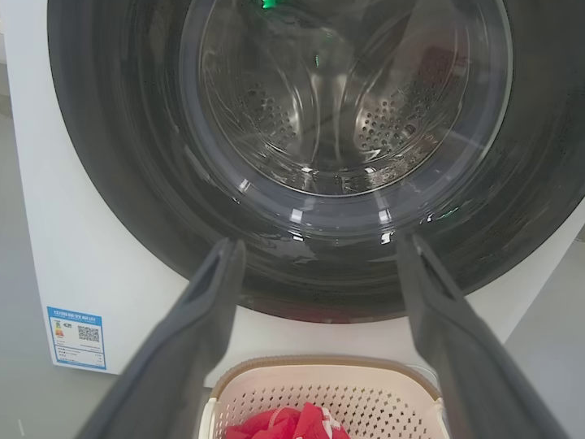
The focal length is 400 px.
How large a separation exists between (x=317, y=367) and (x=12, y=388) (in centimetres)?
40.3

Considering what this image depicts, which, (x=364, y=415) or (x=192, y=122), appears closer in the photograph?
(x=192, y=122)

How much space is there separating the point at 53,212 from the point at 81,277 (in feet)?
0.294

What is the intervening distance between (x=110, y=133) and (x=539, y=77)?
36.2cm

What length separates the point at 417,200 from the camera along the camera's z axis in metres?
0.409

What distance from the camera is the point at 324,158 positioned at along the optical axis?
1.361ft

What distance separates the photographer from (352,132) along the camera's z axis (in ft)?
1.298

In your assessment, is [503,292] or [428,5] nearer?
[428,5]

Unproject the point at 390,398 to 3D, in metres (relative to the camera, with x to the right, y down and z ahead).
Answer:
(0.130, 0.235, 0.534)

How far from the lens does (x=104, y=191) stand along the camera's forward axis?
0.370 m

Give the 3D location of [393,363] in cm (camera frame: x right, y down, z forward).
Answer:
(13.2, 18.6, 52.1)

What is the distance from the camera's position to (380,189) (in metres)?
0.423

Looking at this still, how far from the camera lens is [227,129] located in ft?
1.297

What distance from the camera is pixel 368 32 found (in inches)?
13.18

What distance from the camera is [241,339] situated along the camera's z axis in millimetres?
518

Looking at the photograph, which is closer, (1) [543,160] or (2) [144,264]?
(1) [543,160]

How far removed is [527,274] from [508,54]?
25.8 centimetres

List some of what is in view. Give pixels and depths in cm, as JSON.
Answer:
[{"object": "washing machine door", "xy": [123, 102], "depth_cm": 33.1}]
